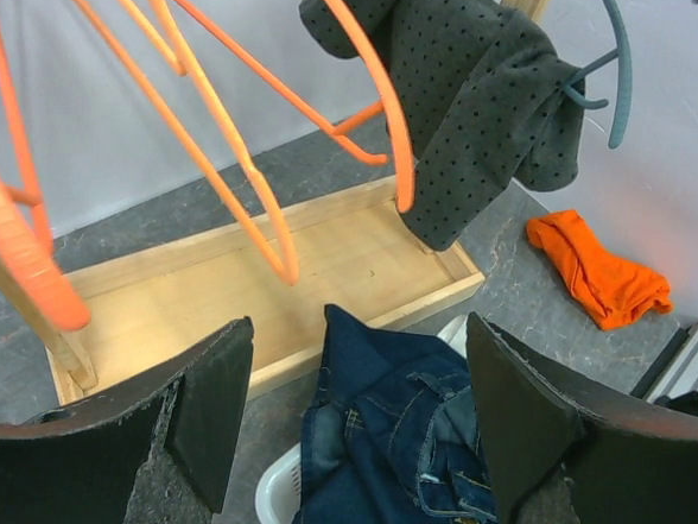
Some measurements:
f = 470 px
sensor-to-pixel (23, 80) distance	20.7 inches
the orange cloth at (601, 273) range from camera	30.4 inches
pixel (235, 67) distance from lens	27.5 inches
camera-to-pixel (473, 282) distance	27.3 inches
